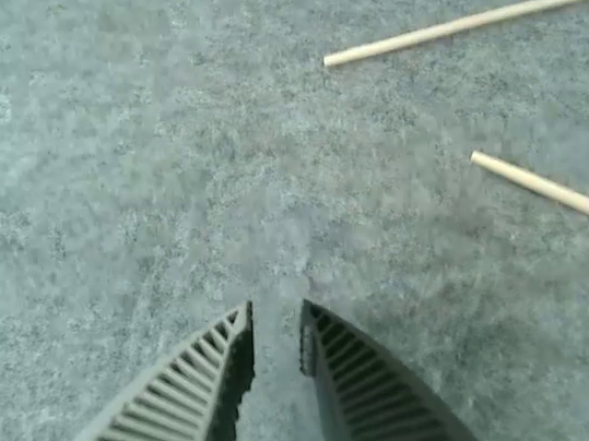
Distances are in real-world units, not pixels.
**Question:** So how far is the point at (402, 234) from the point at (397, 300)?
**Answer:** About 2.9 cm apart.

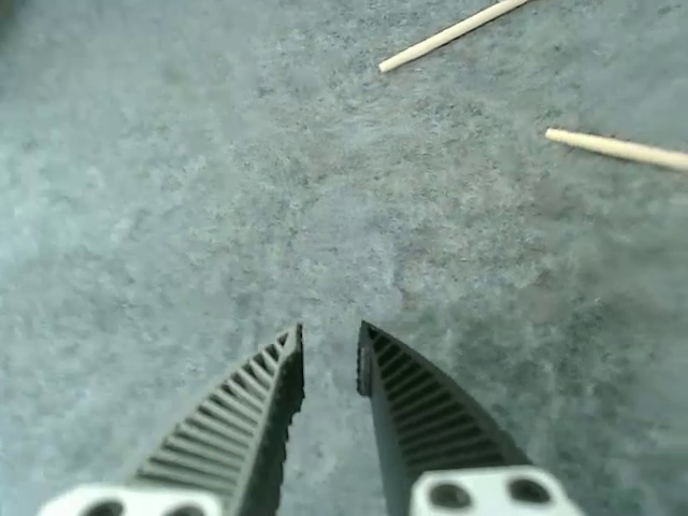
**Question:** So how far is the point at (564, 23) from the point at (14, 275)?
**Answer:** About 29.3 cm apart.

